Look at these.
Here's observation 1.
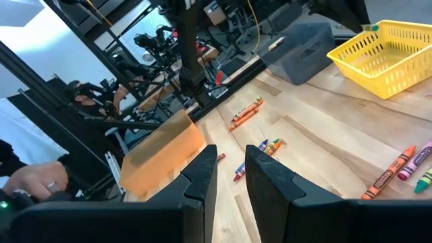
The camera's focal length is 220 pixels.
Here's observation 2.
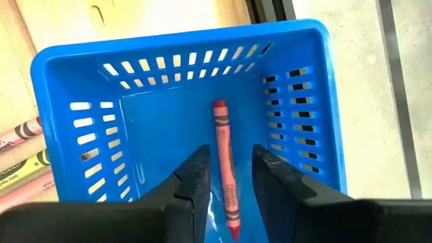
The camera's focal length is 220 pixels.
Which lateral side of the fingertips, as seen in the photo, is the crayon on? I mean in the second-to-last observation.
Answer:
right
